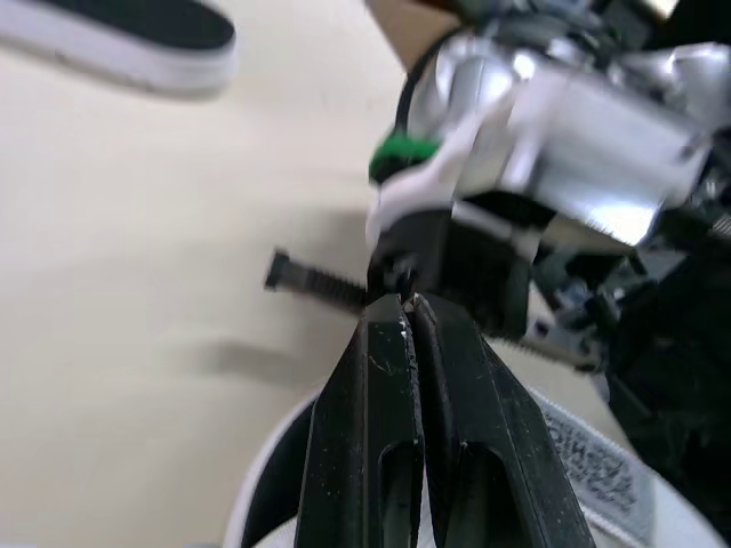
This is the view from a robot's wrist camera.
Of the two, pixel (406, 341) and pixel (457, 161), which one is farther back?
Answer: pixel (457, 161)
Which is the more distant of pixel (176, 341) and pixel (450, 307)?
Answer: pixel (176, 341)
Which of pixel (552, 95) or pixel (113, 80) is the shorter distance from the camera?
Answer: pixel (552, 95)
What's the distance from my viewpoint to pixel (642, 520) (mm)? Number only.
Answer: 118
